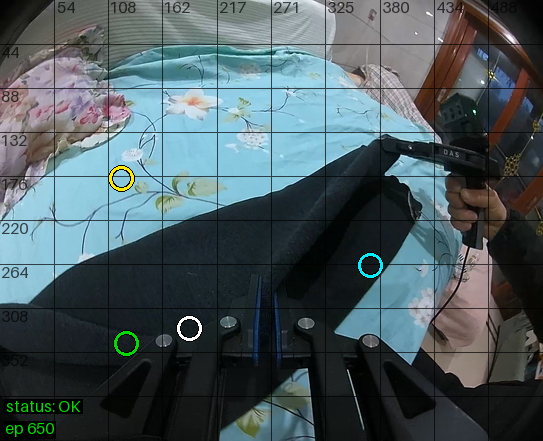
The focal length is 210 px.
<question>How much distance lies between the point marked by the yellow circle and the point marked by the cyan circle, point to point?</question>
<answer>Approximately 0.317 metres</answer>
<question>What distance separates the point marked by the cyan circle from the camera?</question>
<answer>Approximately 0.210 metres</answer>
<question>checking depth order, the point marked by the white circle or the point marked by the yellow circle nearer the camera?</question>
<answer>The point marked by the white circle</answer>
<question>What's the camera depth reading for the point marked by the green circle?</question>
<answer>Approximately 0.108 metres</answer>
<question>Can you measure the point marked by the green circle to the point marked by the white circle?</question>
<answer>Approximately 0.053 metres</answer>
